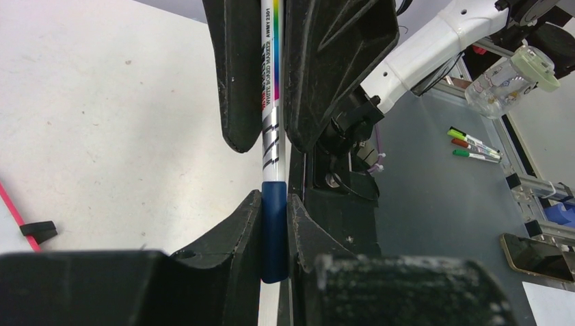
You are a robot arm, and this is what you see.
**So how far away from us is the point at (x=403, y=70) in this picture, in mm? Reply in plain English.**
Looks like 421 mm.

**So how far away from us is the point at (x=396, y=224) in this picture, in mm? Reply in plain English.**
Looks like 529 mm.

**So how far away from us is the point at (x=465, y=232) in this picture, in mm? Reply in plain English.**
Looks like 574 mm.

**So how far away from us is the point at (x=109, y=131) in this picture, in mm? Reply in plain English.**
Looks like 448 mm.

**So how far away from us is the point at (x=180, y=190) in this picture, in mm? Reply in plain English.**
Looks like 436 mm.

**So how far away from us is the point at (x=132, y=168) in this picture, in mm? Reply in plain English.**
Looks like 429 mm.

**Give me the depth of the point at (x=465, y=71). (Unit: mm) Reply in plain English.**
The camera is 919 mm from the point at (x=465, y=71).

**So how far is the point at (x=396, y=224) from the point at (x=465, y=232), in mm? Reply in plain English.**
They're about 161 mm apart.

